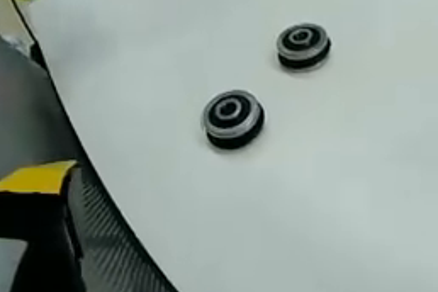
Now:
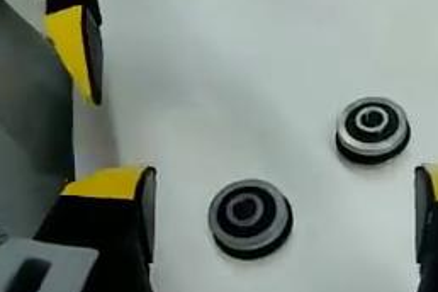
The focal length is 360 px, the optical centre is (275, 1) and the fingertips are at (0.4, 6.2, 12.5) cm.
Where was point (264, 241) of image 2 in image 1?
[246, 125]
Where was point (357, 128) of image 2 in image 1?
[291, 42]
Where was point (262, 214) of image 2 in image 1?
[241, 109]
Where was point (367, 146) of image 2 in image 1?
[300, 53]
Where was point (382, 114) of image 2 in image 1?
[308, 32]
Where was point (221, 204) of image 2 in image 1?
[211, 110]
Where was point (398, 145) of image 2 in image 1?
[322, 49]
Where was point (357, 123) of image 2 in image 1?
[290, 39]
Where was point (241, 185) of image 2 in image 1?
[223, 96]
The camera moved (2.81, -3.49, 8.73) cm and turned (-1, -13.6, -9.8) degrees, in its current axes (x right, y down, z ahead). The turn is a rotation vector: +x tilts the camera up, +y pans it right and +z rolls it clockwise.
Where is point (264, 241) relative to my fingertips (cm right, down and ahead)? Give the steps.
Match in image 1: (246, 125)
Lens distortion: too large to triangulate
Estimated depth ~ 14.4 cm
Right of the camera ~ -0.5 cm
Down from the camera ~ 11.5 cm
Offset = (right, down, depth) - fingertips = (-0.5, 11.5, 14.4) - (0.4, 6.2, 12.5) = (-0.9, 5.3, 1.9) cm
Would the fingertips close on that exact spot? no
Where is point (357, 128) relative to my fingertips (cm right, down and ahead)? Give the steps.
Match in image 1: (291, 42)
Lens distortion: too large to triangulate
Estimated depth ~ 19.0 cm
Right of the camera ~ 4.6 cm
Down from the camera ~ 7.1 cm
Offset = (right, down, depth) - fingertips = (4.6, 7.1, 19.0) - (0.4, 6.2, 12.5) = (4.2, 0.9, 6.5) cm
Would the fingertips close on that exact spot? no
